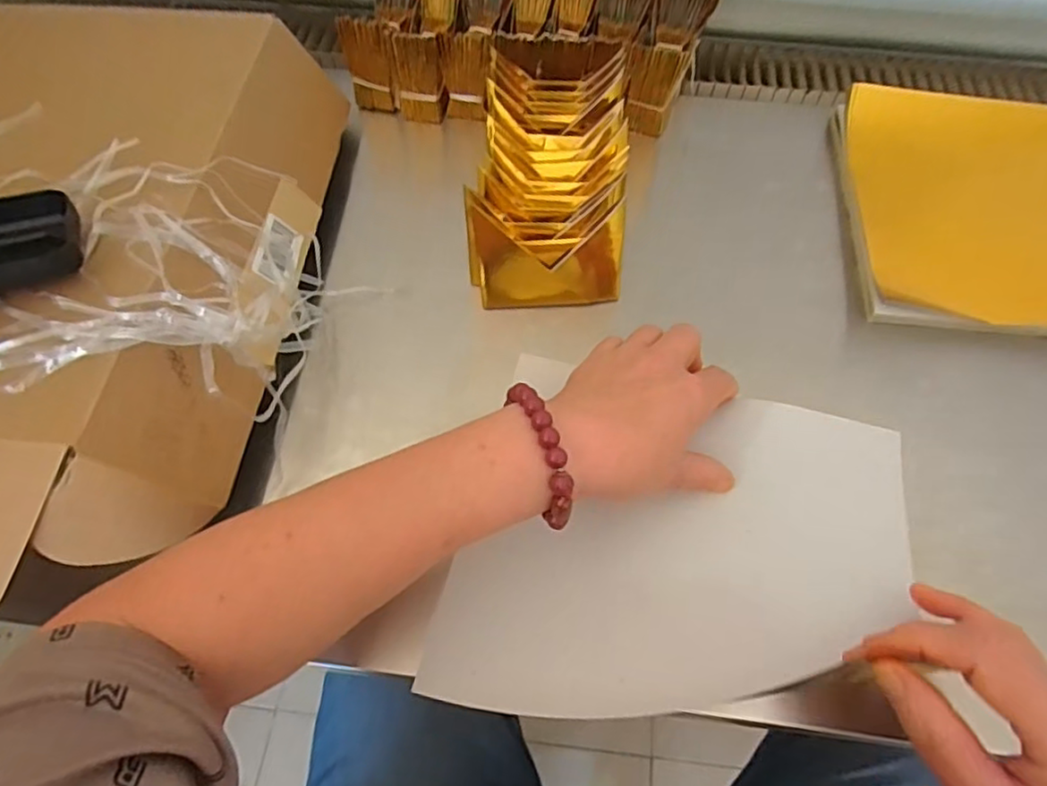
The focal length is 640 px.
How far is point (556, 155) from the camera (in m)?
0.434
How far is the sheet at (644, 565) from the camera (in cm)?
35.7
